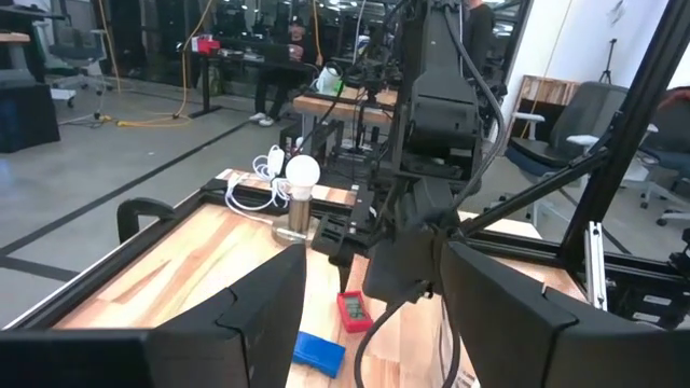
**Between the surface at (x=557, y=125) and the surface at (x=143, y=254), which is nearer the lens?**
the surface at (x=143, y=254)

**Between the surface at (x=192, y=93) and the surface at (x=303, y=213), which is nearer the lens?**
the surface at (x=303, y=213)

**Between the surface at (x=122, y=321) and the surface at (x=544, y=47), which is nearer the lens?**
the surface at (x=122, y=321)

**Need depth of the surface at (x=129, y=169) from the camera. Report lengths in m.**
approx. 2.93m

